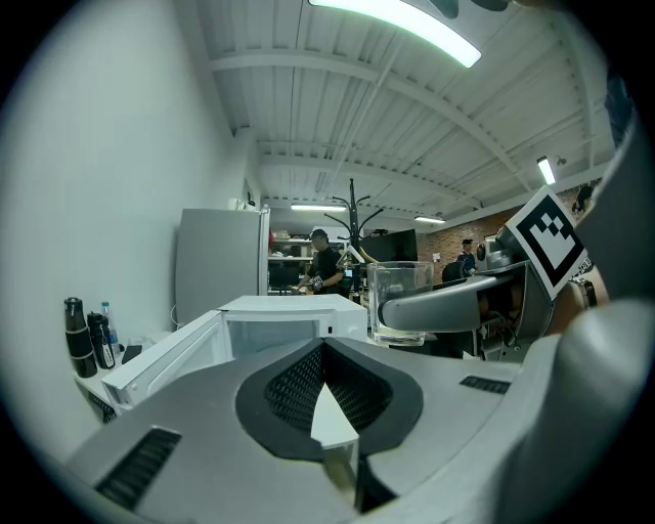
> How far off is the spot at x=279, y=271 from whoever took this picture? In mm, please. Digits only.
3200
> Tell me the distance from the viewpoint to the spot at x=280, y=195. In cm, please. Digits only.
351.6
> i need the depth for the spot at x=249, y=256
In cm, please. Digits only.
83.0
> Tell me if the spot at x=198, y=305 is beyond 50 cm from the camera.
yes
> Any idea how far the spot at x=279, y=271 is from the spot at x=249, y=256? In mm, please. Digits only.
2445
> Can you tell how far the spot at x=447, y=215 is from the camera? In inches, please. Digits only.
160.3
